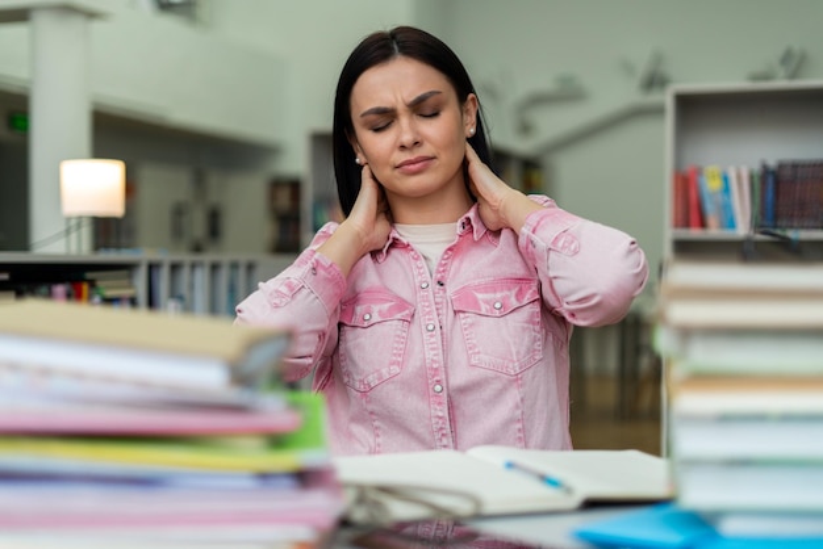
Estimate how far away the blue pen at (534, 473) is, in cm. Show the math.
Edge pixels: (505, 462), (571, 490)
Physical span across the view ≈ 6.6 cm
Span in the image = √((571 − 505)² + (490 − 462)²) = 72 px
Focal length ≈ 1090 px
Depth = focal length × physical span / span in the image = 1090 × 6.6 / 72 = 99.9 cm
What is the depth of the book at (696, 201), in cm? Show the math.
Edge pixels: (693, 166), (696, 229)
Physical span across the view ≈ 26.7 cm
Span in the image = √((696 − 693)² + (229 − 166)²) = 63 px
Depth = focal length × physical span / span in the image = 1090 × 26.7 / 63 = 462.0 cm
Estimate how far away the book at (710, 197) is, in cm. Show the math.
Edge pixels: (709, 166), (715, 229)
Physical span across the view ≈ 26.9 cm
Span in the image = √((715 − 709)² + (229 − 166)²) = 63 px
Depth = focal length × physical span / span in the image = 1090 × 26.9 / 63 = 465.4 cm
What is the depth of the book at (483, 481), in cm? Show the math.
Edge pixels: (346, 492), (668, 469)
Physical span across the view ≈ 29.0 cm
Span in the image = √((668 − 346)² + (492 − 469)²) = 323 px
Depth = focal length × physical span / span in the image = 1090 × 29.0 / 323 = 97.9 cm
